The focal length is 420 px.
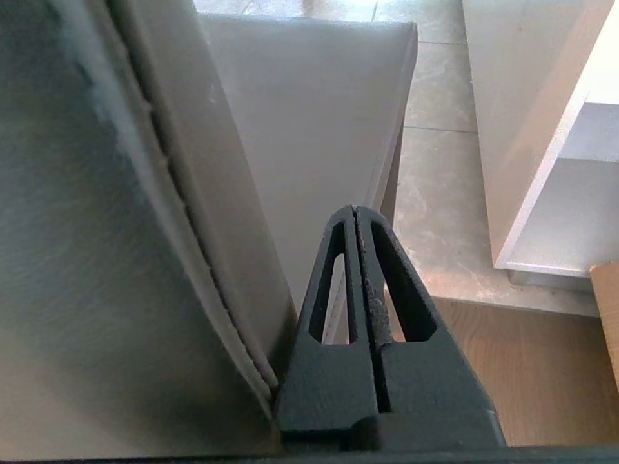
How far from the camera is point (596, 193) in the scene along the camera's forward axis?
0.868 meters

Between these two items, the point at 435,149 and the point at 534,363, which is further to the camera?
the point at 435,149

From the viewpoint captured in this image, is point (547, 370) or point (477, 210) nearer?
point (547, 370)

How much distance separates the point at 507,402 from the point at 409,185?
1.893 ft

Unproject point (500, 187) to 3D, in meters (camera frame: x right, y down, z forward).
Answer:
(0.385, -0.089, 0.822)

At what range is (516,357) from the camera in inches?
29.82

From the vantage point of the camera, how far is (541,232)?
2.623 feet

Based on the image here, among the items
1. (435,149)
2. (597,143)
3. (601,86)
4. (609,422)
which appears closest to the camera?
(601,86)

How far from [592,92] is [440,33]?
144.8 cm

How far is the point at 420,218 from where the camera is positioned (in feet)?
3.321

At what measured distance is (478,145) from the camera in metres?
1.194

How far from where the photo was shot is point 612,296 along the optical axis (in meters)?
0.659

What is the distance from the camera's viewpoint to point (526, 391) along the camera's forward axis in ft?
2.353

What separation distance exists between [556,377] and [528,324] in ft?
0.362

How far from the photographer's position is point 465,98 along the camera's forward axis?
4.509 feet

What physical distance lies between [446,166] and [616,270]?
54.1 cm

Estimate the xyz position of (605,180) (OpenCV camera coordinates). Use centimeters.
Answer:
(66.0, -11.6, 89.5)

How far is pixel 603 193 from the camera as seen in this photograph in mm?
870

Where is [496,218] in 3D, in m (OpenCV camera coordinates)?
(0.371, -0.027, 0.806)

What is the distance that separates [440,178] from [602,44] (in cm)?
65.8

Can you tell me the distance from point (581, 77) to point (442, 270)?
49.4cm

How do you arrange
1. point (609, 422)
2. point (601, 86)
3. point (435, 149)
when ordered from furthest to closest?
point (435, 149) > point (609, 422) > point (601, 86)
